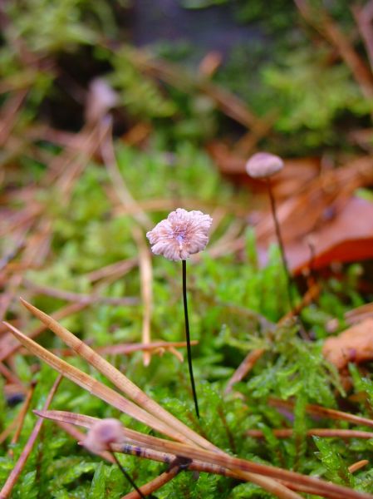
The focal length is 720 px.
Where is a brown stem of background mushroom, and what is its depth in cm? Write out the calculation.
Position in the image: (264, 172)
Edge pixels: (261, 152), (292, 307)
Span in pixels = sqrt((292 - 261)**2 + (307 - 152)**2) = 158 px
Real span ~ 2.7 cm
Depth = focal length * real span / span in pixels = 720 * 2.7 / 158 = 12.3 cm
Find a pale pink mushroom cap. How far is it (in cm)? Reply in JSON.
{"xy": [180, 234], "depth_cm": 9.6}
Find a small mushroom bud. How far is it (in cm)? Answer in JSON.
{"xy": [103, 435], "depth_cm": 8.4}
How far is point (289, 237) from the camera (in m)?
0.156
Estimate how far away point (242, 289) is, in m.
0.135
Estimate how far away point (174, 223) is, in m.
0.097
